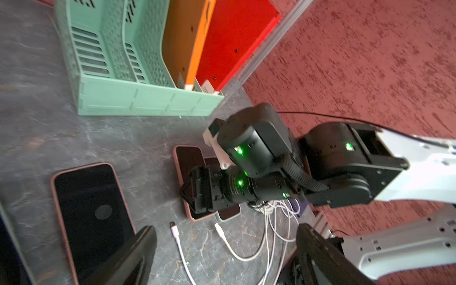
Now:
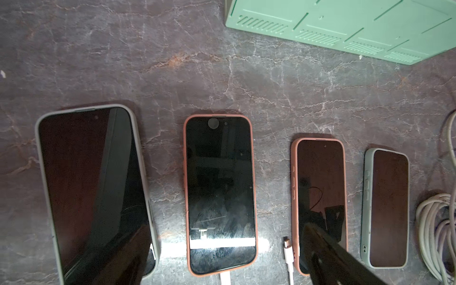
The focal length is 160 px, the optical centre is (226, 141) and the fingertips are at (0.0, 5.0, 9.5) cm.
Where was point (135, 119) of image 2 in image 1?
out of view
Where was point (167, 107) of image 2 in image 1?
[31, 175]
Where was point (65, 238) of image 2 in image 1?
out of view
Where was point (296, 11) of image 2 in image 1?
[125, 102]
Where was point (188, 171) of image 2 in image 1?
[63, 215]
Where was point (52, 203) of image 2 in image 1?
out of view
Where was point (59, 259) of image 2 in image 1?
out of view
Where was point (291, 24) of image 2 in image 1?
[126, 108]
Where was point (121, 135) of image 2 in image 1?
out of view
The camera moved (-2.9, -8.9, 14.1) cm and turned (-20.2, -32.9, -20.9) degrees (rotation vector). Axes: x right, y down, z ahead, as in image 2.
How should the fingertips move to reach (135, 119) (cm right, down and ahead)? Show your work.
Match in image 1: out of view, so can't triangulate
Estimated depth: about 15.2 cm
Right of the camera: about -8.6 cm
Down from the camera: about -1.9 cm
From the fingertips = (right, down, depth) - fingertips = (-8.6, -1.9, 15.2) - (0.0, 5.0, 9.5) = (-8.6, -6.9, 5.7) cm
Would closing now pinch that exact spot? no
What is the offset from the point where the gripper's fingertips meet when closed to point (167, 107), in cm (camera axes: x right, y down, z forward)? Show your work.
Match in image 1: (31, 175)
Lens distortion: small, but non-square pixels can throw off triangulation
Estimated depth: about 16.8 cm
Right of the camera: about -6.1 cm
Down from the camera: about -3.3 cm
From the fingertips = (right, down, depth) - fingertips = (-6.1, -3.3, 16.8) - (0.0, 5.0, 9.5) = (-6.1, -8.3, 7.3) cm
Would closing now pinch that exact spot? no
